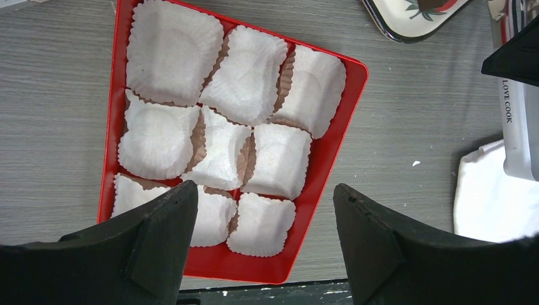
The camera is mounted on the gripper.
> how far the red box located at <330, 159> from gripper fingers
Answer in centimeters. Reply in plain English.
Measured at the fingertips, my distance to the red box located at <330, 159> is 13.0 centimeters.
